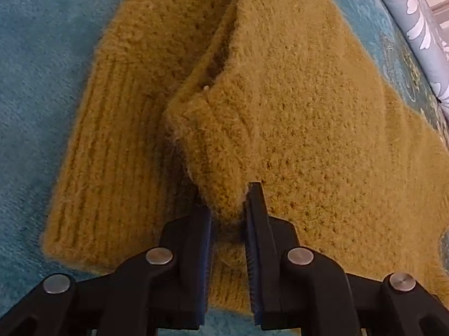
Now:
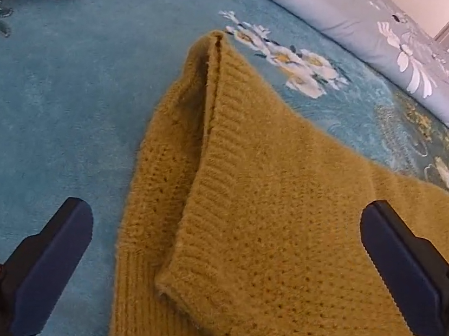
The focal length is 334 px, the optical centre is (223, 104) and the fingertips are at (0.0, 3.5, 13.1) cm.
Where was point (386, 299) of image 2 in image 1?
[387, 231]
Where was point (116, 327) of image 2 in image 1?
[68, 179]
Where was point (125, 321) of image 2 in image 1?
[86, 170]
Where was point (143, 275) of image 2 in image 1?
[128, 102]
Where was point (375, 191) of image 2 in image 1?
[385, 107]
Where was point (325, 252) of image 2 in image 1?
[344, 151]
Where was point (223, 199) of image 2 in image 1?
[265, 33]
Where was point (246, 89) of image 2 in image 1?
out of view
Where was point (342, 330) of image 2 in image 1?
[351, 255]
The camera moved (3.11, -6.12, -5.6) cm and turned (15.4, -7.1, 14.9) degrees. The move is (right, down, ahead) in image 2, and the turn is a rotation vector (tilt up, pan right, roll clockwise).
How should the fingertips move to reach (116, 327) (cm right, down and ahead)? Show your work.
Match in image 1: (68, 179)
Lens distortion: too large to triangulate
Depth ≈ 13.8 cm
Right of the camera ≈ -5.6 cm
Down from the camera ≈ 11.6 cm
From the fingertips = (right, down, depth) - fingertips = (-5.6, 11.6, 13.8) - (0.0, 3.5, 13.1) = (-5.6, 8.1, 0.7) cm
Between the fingers? no
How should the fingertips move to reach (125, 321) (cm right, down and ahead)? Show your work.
Match in image 1: (86, 170)
Lens distortion: too large to triangulate
Depth ≈ 14.3 cm
Right of the camera ≈ -5.2 cm
Down from the camera ≈ 11.4 cm
From the fingertips = (right, down, depth) - fingertips = (-5.2, 11.4, 14.3) - (0.0, 3.5, 13.1) = (-5.2, 7.9, 1.2) cm
Between the fingers? no
